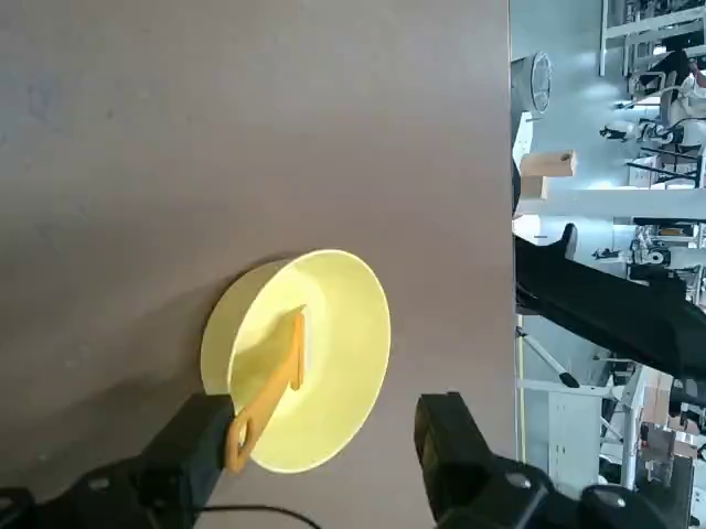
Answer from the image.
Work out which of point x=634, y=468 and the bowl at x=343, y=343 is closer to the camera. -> the bowl at x=343, y=343
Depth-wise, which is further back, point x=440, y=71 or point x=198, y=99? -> point x=440, y=71
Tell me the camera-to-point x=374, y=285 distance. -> 25.7 cm
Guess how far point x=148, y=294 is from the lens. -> 19.8 cm
